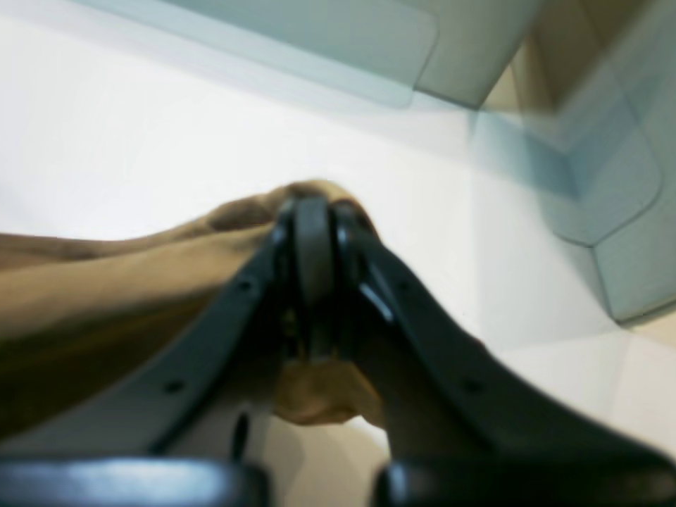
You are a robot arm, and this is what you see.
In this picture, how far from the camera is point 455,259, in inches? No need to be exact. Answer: 15 in
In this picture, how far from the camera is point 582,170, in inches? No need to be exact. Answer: 19 in
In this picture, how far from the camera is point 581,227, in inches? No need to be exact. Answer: 18 in
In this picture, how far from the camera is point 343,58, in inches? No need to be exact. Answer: 20 in
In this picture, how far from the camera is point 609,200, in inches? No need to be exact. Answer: 17 in
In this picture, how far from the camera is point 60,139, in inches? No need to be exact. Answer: 13 in
